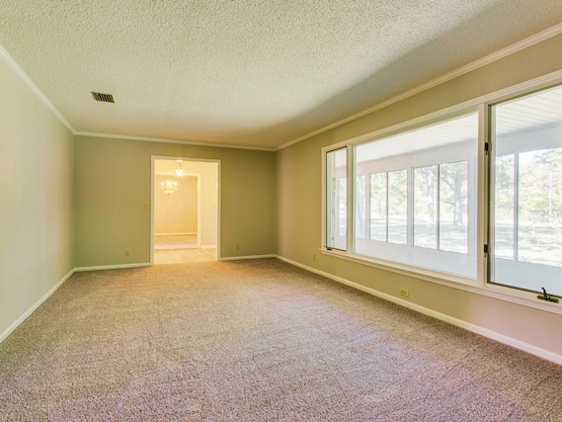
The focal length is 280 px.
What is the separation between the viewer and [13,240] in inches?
105

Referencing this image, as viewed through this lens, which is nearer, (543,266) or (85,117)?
(543,266)

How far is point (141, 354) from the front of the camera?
228 centimetres

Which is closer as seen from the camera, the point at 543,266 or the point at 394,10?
the point at 394,10

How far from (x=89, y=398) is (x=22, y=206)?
2.30 meters

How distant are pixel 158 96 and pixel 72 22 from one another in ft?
4.84

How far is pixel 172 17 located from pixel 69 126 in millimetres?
3980

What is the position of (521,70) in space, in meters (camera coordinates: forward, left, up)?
(2.51, -2.08, 1.22)

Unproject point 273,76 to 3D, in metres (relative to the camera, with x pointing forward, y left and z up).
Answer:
(3.06, 0.09, 1.48)

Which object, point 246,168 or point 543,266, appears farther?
point 246,168

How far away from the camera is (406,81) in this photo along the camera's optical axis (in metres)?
3.20

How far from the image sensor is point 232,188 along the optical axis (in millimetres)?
6457

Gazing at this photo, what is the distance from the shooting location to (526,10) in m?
2.08

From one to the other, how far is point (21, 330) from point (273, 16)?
3691 mm

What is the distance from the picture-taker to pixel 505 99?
263 centimetres

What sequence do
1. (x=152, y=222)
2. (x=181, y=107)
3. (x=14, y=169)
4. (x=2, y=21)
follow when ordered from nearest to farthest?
(x=2, y=21) < (x=14, y=169) < (x=181, y=107) < (x=152, y=222)

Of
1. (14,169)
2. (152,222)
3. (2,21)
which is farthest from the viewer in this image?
(152,222)

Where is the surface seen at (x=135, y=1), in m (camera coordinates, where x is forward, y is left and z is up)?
(1.89, 1.01, 1.46)

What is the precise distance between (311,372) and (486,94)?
2.95 m

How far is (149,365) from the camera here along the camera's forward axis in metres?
2.12

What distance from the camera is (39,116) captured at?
338 centimetres

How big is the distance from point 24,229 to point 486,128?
191 inches

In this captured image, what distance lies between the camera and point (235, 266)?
5784 mm
